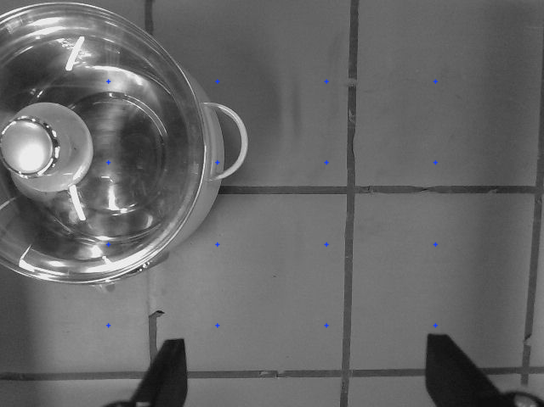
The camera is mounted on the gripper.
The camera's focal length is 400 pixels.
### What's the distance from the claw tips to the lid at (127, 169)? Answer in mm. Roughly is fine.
337 mm

